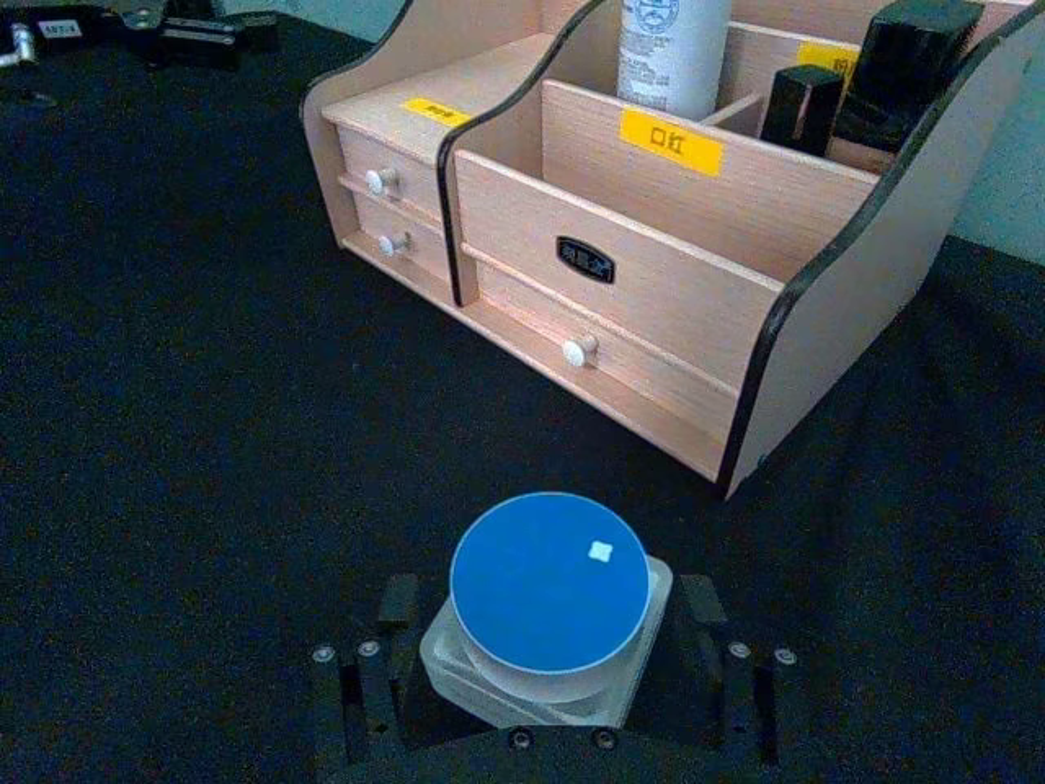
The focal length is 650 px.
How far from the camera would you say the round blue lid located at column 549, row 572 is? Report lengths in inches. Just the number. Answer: 6.6
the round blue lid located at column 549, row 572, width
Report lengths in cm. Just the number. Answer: 5.1
